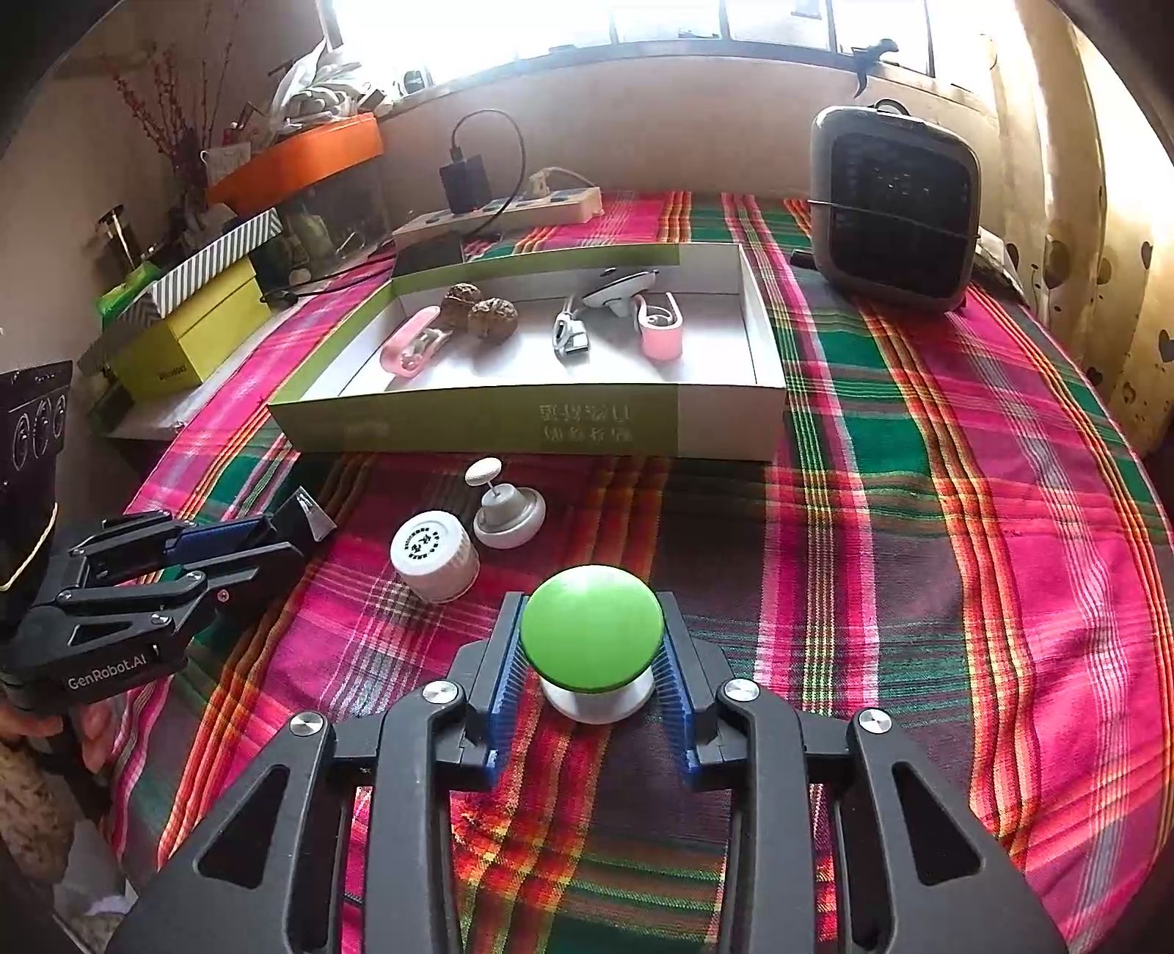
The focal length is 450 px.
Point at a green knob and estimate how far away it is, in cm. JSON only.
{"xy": [593, 624], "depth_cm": 10.0}
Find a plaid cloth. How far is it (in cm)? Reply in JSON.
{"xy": [947, 548], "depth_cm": 12.3}
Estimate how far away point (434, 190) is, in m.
0.540
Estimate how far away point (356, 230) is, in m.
0.527
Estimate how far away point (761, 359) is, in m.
0.182
